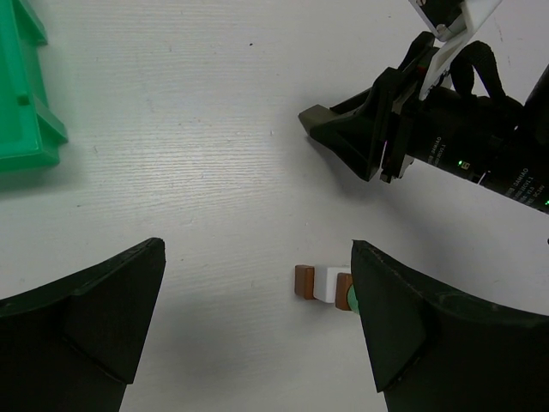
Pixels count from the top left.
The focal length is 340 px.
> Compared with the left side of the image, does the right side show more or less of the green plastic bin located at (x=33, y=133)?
less
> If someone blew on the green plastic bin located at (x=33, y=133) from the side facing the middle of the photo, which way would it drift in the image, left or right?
left
